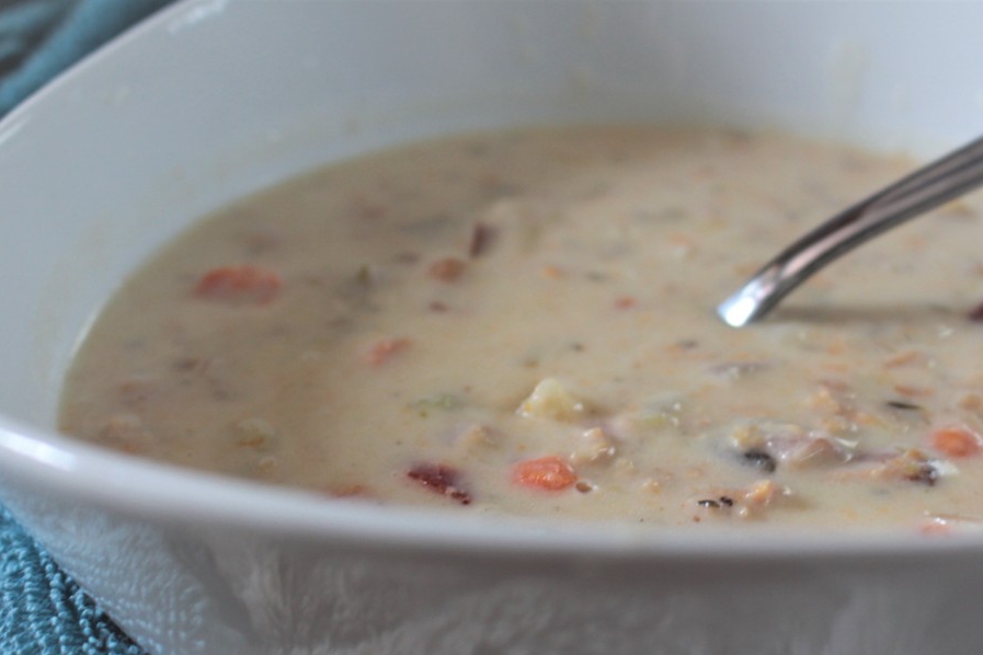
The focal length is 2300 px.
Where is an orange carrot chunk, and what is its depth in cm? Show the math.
Pixel: (239, 284)
Opposite edges: (195, 284), (282, 285)
Span in the image = √((282 - 195)² + (285 - 284)²) = 87 px
Real span ≈ 1.4 cm
Distance from the camera = focal length · real span / span in the image = 2300 · 1.4 / 87 = 37.0 cm
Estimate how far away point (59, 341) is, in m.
0.348
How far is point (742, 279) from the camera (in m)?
0.371
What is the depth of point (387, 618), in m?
0.257
